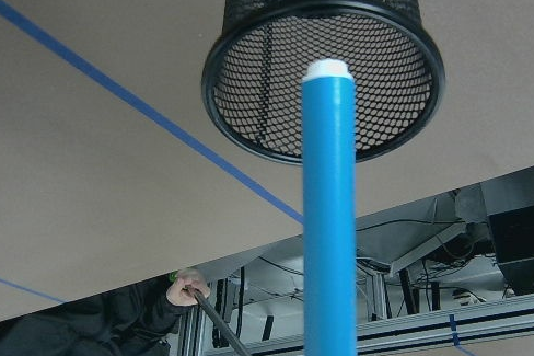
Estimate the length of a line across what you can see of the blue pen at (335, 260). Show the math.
True size ≈ 1.2 cm
Endpoints: (304, 260), (355, 260)
Size in the image = 355 − 304 = 51 px
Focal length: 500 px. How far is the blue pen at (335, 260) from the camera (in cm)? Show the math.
Distance from the camera = focal length × true size ÷ size in the image = 500 × 1.2 ÷ 51 = 11.8 cm
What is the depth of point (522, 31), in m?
0.284
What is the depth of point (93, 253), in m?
0.571
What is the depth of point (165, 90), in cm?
33.2
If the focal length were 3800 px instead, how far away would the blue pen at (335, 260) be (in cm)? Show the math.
Distance from the camera = focal length × true size ÷ size in the image = 3800 × 1.2 ÷ 51 = 89.4 cm
